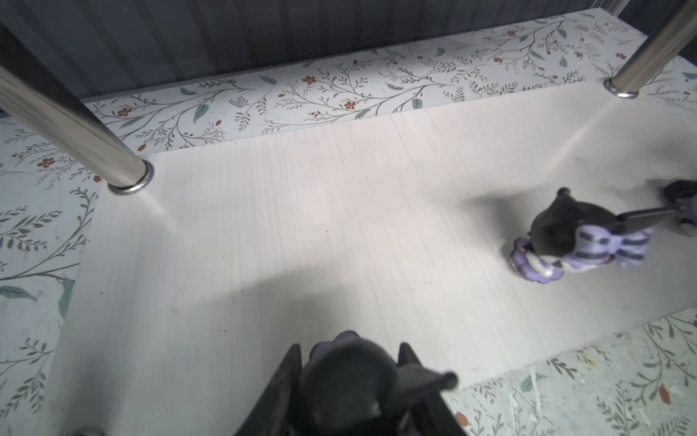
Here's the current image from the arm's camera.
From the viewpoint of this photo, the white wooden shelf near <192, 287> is 0.147 m away.
